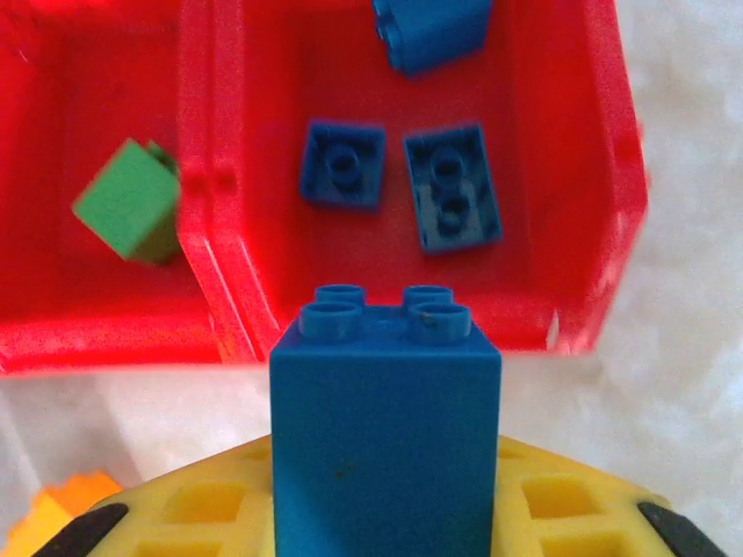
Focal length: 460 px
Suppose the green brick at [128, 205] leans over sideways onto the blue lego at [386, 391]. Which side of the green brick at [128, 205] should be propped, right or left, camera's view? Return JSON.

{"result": "right"}

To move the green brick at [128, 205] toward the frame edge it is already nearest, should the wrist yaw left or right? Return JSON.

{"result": "right"}

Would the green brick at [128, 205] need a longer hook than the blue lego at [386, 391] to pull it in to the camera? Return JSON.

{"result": "yes"}

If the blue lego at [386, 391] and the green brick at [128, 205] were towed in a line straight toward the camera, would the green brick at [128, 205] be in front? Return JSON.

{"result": "no"}

